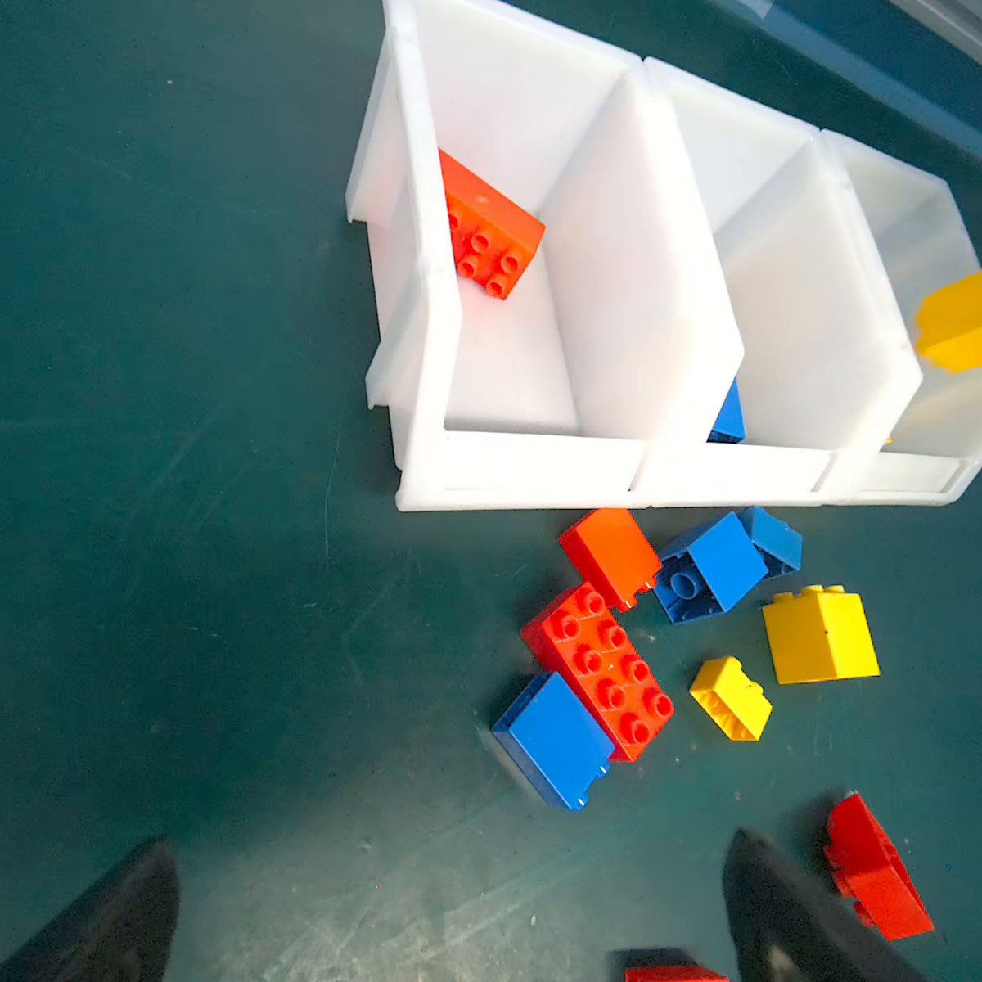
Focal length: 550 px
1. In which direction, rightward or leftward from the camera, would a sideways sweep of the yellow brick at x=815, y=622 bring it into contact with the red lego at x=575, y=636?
Leftward.
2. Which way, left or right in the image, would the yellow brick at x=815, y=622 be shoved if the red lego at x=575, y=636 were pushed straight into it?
Right.
